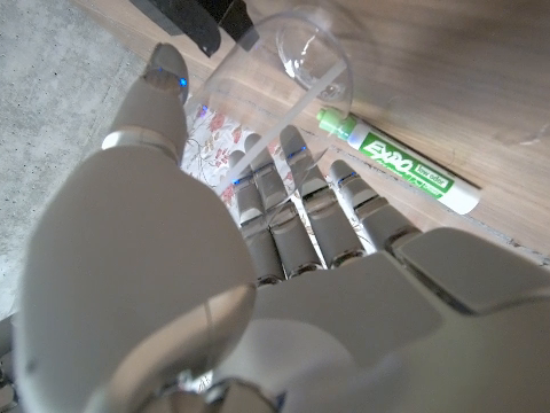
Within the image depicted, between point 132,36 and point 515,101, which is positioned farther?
point 132,36

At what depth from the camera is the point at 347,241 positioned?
0.109 metres

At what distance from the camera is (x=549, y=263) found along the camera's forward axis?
0.757 feet

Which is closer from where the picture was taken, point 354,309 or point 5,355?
point 354,309

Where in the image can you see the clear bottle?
(292, 63)

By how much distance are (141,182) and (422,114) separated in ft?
0.469

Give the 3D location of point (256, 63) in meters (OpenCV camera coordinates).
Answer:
(-0.009, -0.061, 0.119)

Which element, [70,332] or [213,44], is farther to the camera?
[213,44]

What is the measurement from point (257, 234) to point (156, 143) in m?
0.060

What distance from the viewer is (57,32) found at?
0.543 m

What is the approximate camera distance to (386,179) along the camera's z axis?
0.997 ft

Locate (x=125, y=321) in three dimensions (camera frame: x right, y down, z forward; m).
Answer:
(-0.024, 0.017, 0.039)

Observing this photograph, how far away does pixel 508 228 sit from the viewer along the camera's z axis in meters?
0.216

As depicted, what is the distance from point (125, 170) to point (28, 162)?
0.819m

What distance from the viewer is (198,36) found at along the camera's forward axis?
116mm

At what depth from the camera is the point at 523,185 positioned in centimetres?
14.5

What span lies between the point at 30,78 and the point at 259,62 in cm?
71.4

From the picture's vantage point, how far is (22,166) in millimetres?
606

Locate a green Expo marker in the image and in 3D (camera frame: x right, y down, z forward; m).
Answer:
(395,161), at (0.084, -0.029, 0.186)
